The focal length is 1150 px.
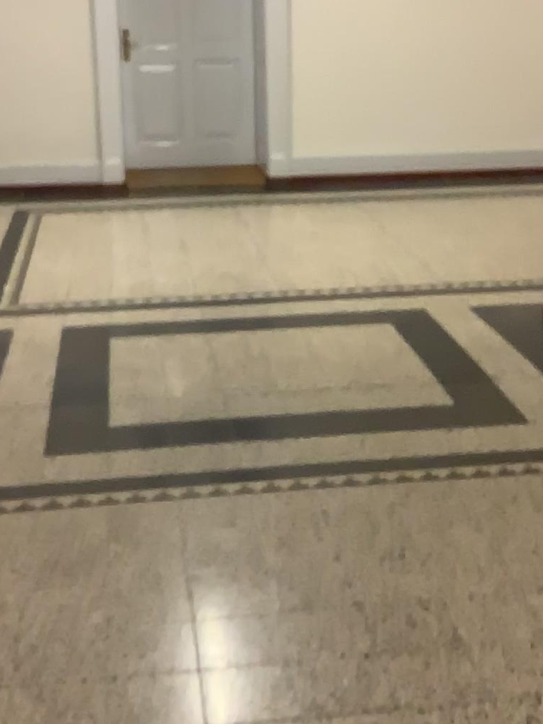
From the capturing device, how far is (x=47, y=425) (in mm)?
3890

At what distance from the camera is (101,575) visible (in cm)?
298

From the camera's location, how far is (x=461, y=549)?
3094 mm

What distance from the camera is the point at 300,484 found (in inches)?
137

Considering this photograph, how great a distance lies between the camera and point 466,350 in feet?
15.0

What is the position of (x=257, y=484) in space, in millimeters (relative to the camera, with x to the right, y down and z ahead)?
(-42, 359, 3483)

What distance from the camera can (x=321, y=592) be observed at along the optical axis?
2.90m

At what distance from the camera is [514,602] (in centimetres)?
284

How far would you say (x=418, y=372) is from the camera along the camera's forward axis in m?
4.33

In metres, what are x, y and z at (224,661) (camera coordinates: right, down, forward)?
(-0.10, 0.65, 2.63)

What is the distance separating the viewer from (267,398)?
13.5 ft
